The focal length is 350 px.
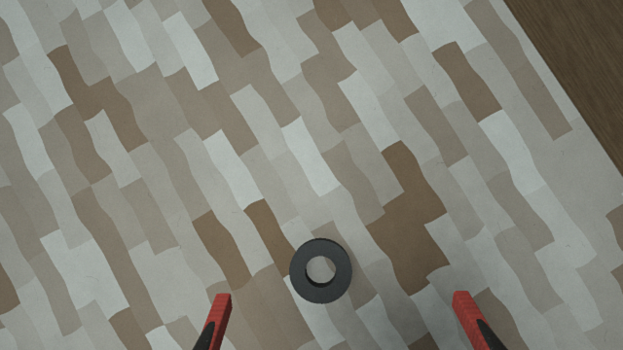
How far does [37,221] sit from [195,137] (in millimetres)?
205

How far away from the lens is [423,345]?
1.210 ft

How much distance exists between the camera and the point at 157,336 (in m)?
0.385

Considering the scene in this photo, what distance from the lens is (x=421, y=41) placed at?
387 millimetres

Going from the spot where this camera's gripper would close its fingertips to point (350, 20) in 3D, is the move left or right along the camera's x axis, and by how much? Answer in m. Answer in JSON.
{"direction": "right", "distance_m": 0.030}

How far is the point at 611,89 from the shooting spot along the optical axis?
1071 mm

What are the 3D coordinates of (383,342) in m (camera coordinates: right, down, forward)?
(0.076, 0.177, 0.371)

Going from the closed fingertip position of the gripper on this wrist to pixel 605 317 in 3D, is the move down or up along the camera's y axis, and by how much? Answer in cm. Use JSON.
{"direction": "down", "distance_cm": 8.6}

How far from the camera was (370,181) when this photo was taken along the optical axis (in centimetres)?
38.2

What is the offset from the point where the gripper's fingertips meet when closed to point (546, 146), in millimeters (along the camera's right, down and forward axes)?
(235, -90, 205)

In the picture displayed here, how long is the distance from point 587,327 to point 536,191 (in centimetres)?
14.7

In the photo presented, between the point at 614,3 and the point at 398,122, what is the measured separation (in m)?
1.193

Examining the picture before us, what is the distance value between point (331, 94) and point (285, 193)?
4.76 inches

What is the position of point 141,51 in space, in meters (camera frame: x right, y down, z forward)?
(-0.196, -0.143, 0.405)

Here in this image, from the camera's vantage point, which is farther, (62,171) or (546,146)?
(62,171)

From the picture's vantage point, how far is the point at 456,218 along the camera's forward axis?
0.374 meters

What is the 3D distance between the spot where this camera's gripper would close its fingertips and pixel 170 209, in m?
0.283

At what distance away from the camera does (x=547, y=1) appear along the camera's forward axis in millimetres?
1098

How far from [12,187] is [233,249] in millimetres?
268

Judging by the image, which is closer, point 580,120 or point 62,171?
point 580,120

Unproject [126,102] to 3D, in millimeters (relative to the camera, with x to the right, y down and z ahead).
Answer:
(-212, -83, 403)

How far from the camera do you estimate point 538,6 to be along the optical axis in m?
1.098

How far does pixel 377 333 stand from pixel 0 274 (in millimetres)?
427

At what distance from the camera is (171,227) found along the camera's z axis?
1.284 ft
